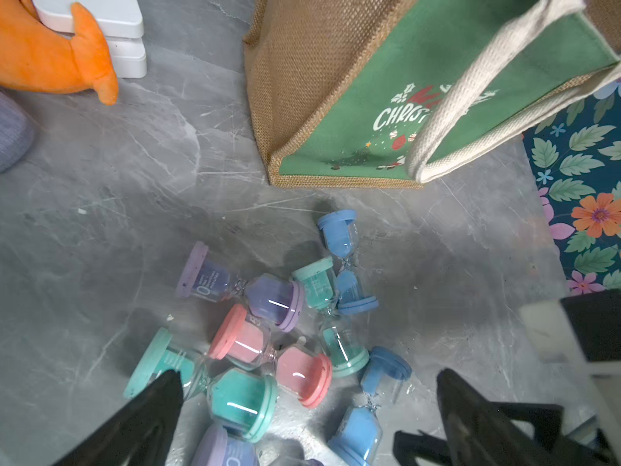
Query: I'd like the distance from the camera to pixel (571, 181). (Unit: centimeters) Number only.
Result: 59.5
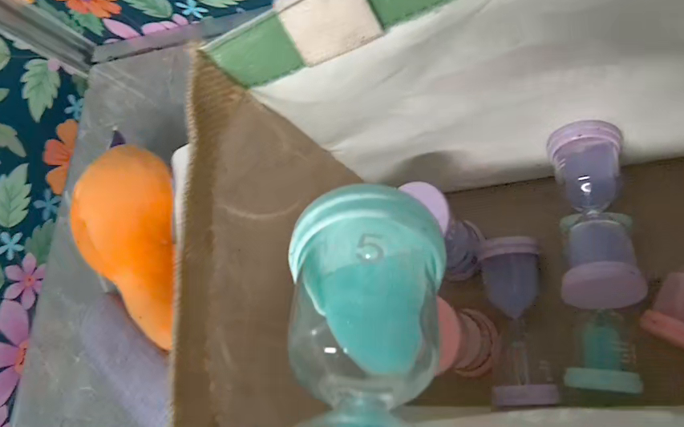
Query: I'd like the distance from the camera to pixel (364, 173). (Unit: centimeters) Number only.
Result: 38.0
